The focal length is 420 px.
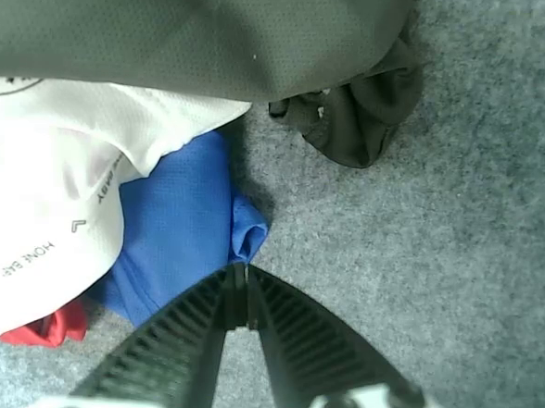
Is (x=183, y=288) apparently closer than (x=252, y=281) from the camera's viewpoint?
No

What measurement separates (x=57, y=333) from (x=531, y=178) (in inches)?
8.30

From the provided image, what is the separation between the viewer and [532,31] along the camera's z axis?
0.581 feet

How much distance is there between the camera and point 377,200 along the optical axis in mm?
195

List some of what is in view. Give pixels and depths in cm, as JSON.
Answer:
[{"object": "olive-green shirt", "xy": [208, 27], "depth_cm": 11.8}]

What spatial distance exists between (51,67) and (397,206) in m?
0.15

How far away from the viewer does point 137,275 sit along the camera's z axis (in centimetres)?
17.6

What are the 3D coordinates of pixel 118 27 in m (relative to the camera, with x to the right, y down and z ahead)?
(-0.039, -0.045, 0.107)

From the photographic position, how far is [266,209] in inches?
7.91

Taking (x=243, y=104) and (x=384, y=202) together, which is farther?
(x=384, y=202)

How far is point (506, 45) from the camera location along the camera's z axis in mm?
179

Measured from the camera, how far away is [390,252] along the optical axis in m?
0.20

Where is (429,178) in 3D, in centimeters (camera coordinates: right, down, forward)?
(7.2, -1.2, 19.2)

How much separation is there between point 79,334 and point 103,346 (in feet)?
0.11

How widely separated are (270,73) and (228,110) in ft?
0.11

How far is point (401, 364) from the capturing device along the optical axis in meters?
0.21

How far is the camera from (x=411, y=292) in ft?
0.66

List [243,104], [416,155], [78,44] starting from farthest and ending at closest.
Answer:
[416,155], [243,104], [78,44]
